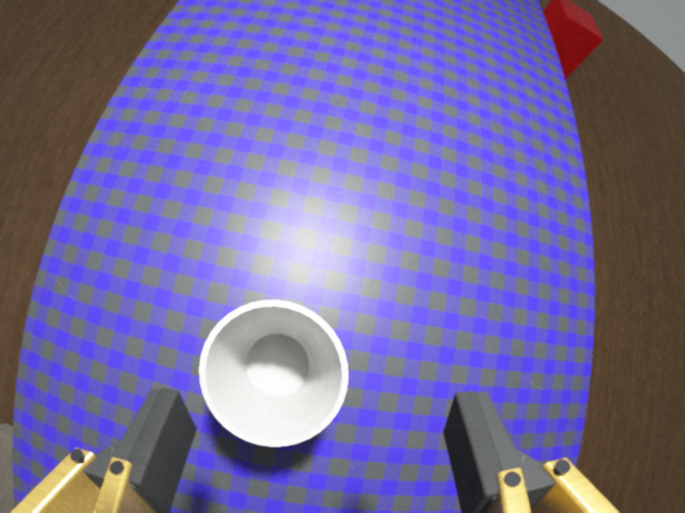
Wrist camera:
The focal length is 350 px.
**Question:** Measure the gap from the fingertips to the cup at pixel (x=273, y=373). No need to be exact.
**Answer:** Around 18 cm

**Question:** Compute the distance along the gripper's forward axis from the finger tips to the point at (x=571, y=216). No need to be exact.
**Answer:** Around 28 cm

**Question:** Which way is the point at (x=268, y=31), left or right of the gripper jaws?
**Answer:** Left

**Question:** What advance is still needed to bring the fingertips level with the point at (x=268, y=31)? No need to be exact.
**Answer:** Around 39 cm

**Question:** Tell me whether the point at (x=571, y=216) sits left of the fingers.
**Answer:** No

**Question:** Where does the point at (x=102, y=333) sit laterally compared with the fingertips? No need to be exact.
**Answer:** Left 21 cm

